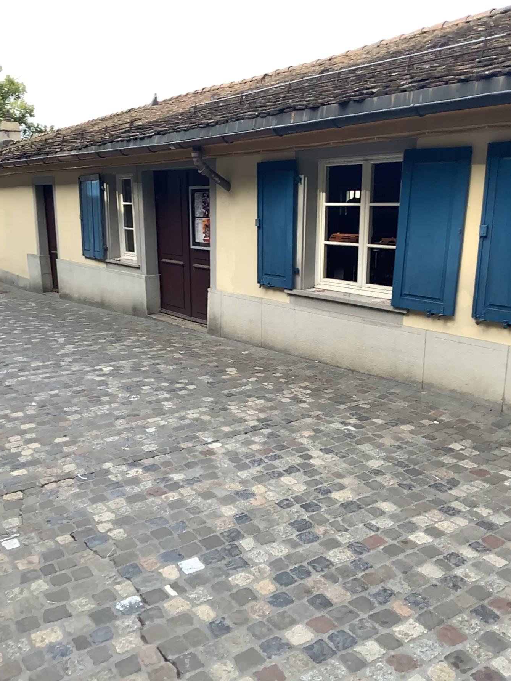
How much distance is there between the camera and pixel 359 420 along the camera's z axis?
4424 mm

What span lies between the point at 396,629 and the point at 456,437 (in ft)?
6.65

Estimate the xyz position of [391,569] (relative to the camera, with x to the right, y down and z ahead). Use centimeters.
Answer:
(59, 100, 265)

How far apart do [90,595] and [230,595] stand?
0.57 metres

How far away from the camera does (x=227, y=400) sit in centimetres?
496

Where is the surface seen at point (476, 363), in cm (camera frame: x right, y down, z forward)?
(165, 17, 454)

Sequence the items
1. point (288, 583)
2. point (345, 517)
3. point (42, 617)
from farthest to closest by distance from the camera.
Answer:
point (345, 517) > point (288, 583) > point (42, 617)

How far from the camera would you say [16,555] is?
2.72 metres

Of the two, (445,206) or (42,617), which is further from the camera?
(445,206)

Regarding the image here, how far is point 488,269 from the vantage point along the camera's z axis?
4.37m

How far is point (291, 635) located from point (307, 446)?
5.82 ft

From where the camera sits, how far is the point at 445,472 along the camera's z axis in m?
3.58

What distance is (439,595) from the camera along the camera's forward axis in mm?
2478

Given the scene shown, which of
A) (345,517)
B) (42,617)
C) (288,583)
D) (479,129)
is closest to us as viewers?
(42,617)

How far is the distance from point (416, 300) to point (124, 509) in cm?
288

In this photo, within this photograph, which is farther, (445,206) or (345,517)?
(445,206)

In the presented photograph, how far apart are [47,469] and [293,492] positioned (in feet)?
4.83

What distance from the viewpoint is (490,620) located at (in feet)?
7.66

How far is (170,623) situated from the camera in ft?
7.53

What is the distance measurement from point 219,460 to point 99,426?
108 cm

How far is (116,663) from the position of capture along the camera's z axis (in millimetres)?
2090

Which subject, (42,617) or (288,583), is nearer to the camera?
(42,617)

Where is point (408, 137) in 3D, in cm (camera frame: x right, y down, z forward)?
(121, -160, 480)
